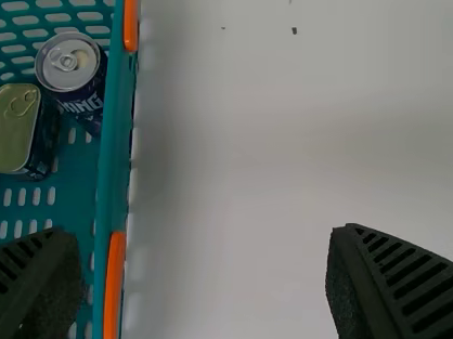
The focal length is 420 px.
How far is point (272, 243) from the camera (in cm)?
29.9
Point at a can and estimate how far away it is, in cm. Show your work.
Location: (70, 60)
Edge pixels: (66, 113), (74, 31)
Size in the image = sqrt((74 - 66)^2 + (113 - 31)^2) = 82 px
Real size: about 6.6 cm
Depth = focal length * real size / size in the image = 420 * 6.6 / 82 = 33.8 cm
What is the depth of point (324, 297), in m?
0.29
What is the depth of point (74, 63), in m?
0.34
